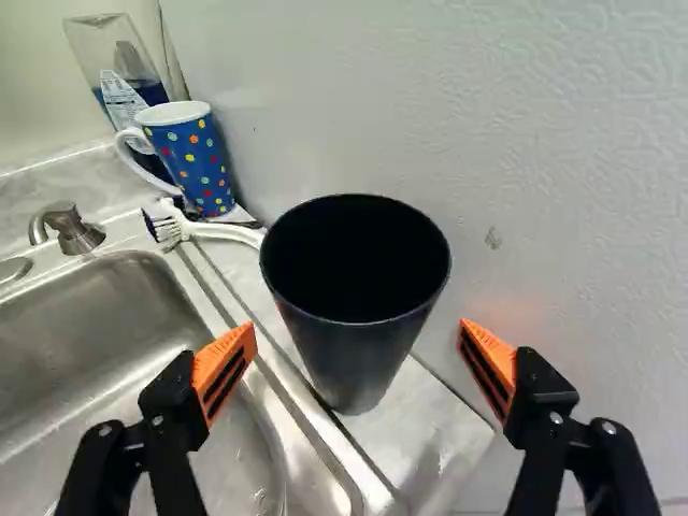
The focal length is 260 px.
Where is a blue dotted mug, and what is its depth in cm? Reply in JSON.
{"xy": [177, 129], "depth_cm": 30.4}
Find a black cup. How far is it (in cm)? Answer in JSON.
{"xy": [355, 263], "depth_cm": 17.8}
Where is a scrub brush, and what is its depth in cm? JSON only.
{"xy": [168, 226], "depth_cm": 33.4}
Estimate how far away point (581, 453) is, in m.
0.099
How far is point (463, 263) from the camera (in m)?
0.160
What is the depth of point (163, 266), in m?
0.345
